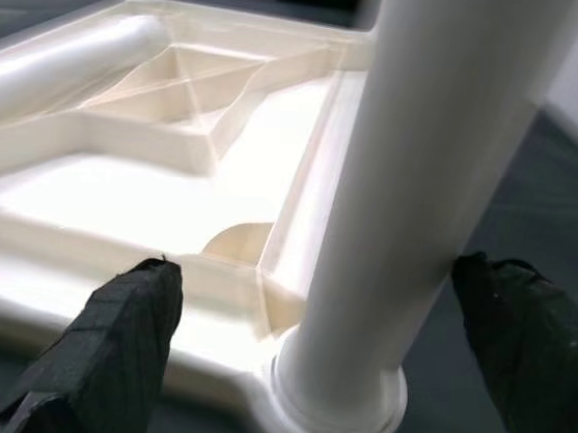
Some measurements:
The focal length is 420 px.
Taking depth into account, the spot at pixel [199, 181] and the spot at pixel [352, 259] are 18.4 cm apart.
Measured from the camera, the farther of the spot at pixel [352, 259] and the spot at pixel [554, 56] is the spot at pixel [352, 259].
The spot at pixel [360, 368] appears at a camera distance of 11.2 cm.
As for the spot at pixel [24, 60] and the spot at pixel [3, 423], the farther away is the spot at pixel [24, 60].
